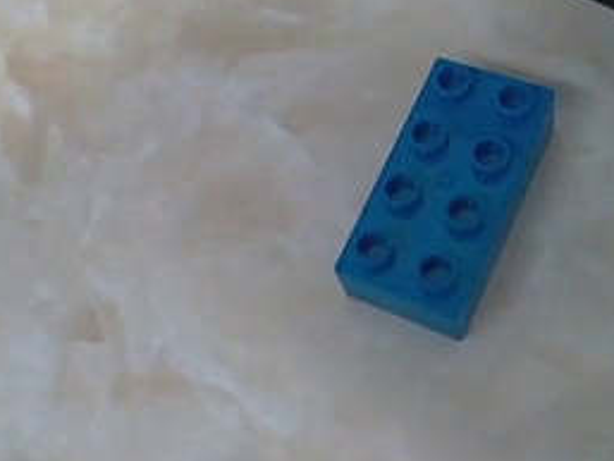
If you measured straight from the blue eight-stud lego at x=447, y=197 to pixel x=96, y=349 with a ruler, what would you get, in centimetres? A rough figure will do. Just the number.
Answer:
10
Which of pixel x=32, y=27 and pixel x=529, y=345 is the camera farther from?
Answer:
pixel x=32, y=27
What's the range from the camera to the blue eight-stud lego at x=447, y=197, in centimetres? A rough figure will do. Just the number.
Answer:
23
